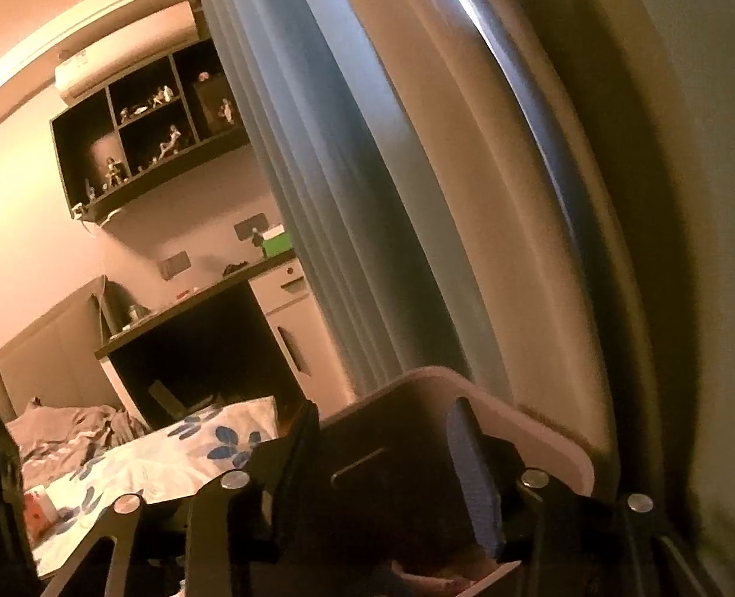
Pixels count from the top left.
which one closer to camera, the spot at pixel (x=460, y=31) or the spot at pixel (x=229, y=173)? Between the spot at pixel (x=460, y=31) and the spot at pixel (x=229, y=173), the one that comes first in depth is the spot at pixel (x=460, y=31).
I'm checking: the spot at pixel (x=486, y=260) further than 0.19 m from the camera? Yes.
How far away from the viewer does the spot at pixel (x=634, y=183) sit? The spot at pixel (x=634, y=183) has a depth from the camera of 0.195 m.
Less than 0.26 m between the lens and the spot at pixel (x=337, y=556)? No.
If I'm looking through this camera, how far away is the spot at pixel (x=556, y=188)? The distance from the camera to the spot at pixel (x=556, y=188) comes out to 0.207 m.
Distance of the spot at pixel (x=152, y=87) from camera < 2.6 m? Yes.
Please give distance of the spot at pixel (x=486, y=260) from the spot at pixel (x=152, y=87). distance from the spot at pixel (x=486, y=260) to the spot at pixel (x=152, y=87) is roughly 1.927 m
